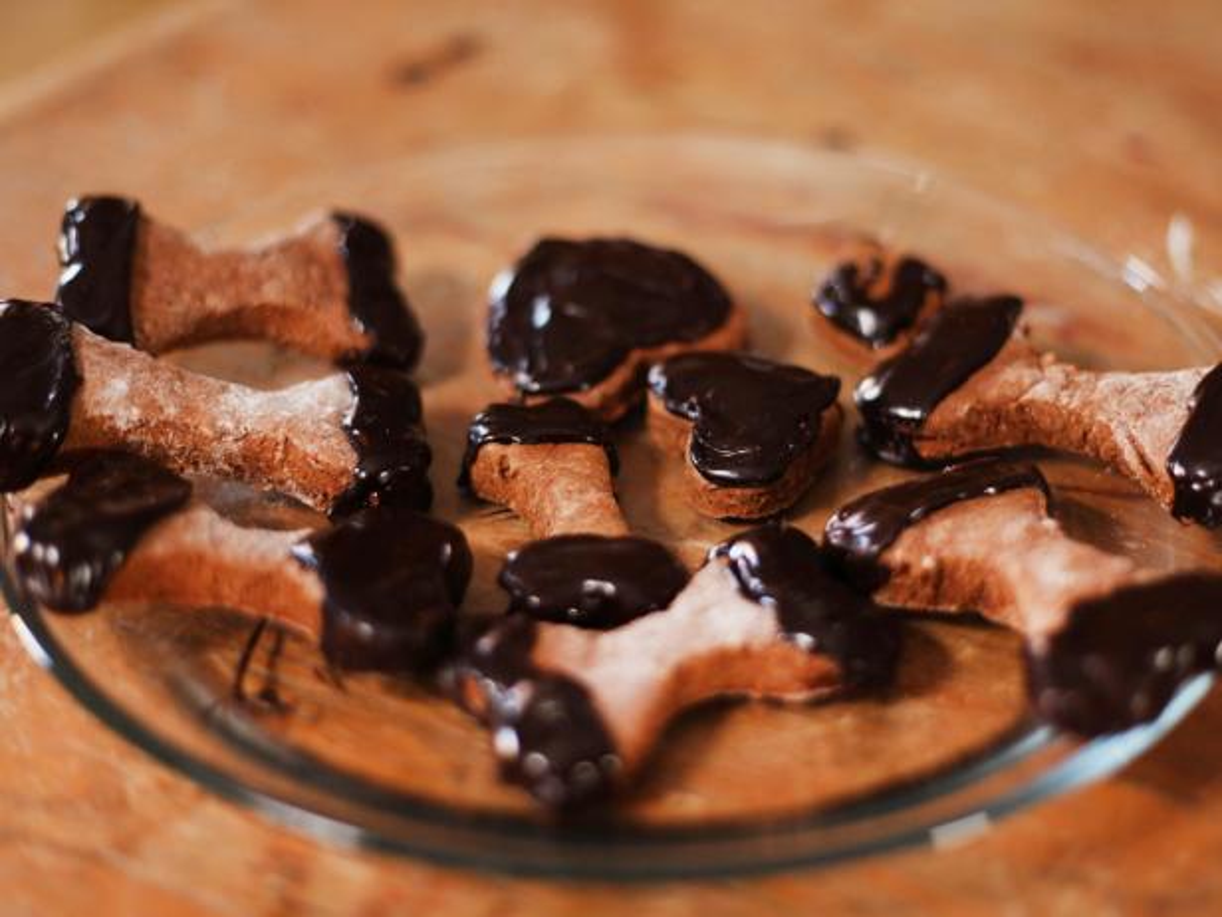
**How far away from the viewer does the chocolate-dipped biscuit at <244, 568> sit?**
38.5 cm

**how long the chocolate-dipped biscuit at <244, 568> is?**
7.2 cm

